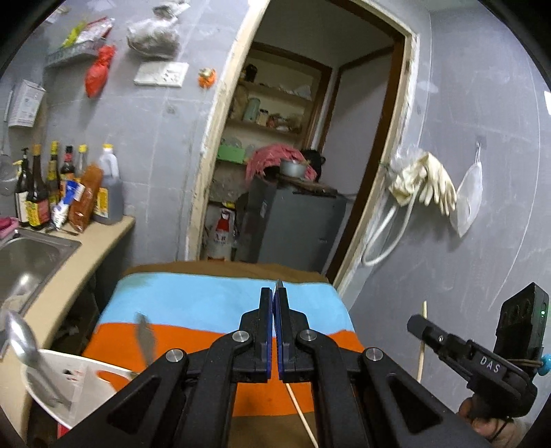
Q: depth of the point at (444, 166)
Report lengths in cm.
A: ~59.8 centimeters
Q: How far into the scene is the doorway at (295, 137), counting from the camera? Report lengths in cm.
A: ~188.0 centimeters
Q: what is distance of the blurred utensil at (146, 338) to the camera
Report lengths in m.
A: ~0.265 meters
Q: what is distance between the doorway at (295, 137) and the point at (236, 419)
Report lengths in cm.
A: ~209.7 centimeters
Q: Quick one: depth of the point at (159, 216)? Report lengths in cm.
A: ~66.3 centimeters
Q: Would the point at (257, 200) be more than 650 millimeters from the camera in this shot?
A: Yes
